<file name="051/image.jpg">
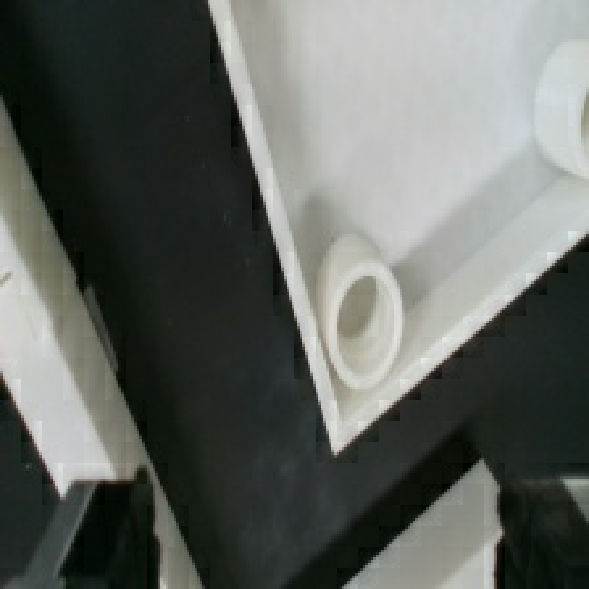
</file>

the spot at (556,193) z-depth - 19.8 cm.
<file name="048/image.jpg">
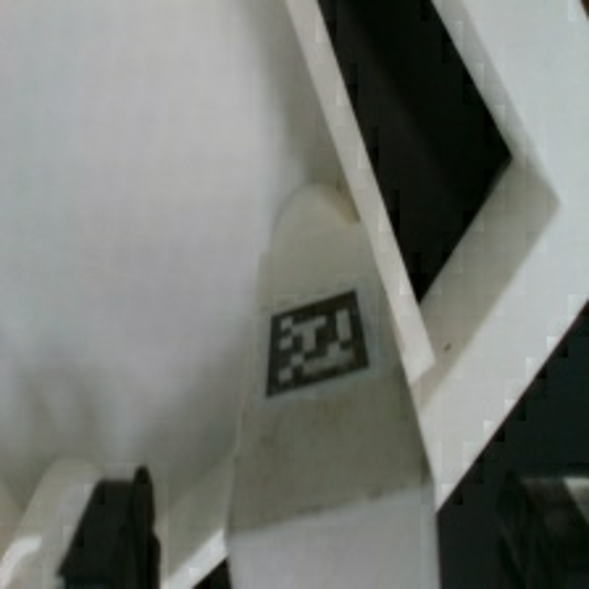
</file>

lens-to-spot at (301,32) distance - 12.5 cm.
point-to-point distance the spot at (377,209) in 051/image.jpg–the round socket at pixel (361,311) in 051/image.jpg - 2.7 cm.
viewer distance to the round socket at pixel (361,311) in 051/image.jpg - 19.2 cm.
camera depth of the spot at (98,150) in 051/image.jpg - 16.6 cm.
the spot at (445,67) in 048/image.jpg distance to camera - 12.8 cm.
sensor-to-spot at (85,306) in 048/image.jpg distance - 14.6 cm.
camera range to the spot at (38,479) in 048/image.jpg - 16.5 cm.
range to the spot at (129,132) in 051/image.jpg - 16.7 cm.
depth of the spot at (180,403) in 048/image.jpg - 15.6 cm.
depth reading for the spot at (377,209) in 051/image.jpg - 19.0 cm.
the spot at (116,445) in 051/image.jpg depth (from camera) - 16.9 cm.
